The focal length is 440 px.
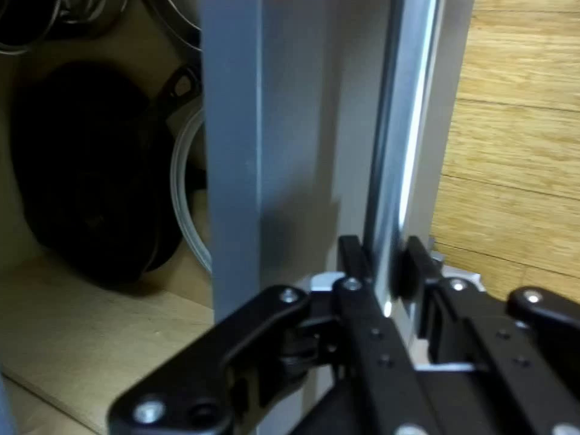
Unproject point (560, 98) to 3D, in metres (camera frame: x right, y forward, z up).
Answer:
(0.426, 0.694, 0.188)

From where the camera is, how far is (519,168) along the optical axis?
2.502 ft

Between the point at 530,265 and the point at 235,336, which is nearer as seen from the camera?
the point at 235,336

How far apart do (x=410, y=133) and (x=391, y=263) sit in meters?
0.044

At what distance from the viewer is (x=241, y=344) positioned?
0.328ft

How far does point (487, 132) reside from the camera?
767 millimetres

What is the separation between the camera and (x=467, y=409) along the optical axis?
0.084m

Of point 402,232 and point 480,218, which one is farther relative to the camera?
point 480,218

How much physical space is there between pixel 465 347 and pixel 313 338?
0.039m

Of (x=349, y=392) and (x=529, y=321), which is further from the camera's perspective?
(x=529, y=321)

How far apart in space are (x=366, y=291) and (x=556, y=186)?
2.484ft

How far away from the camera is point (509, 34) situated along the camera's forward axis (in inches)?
27.48

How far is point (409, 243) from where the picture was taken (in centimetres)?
15.9

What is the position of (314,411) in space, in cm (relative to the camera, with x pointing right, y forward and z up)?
(0.5, 8.4, -3.7)

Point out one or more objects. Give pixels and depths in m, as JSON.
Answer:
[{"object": "bar handle", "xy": [399, 133], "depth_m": 0.139}]

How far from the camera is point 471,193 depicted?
81.9cm

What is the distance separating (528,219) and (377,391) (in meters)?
0.819

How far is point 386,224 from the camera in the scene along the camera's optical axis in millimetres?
149
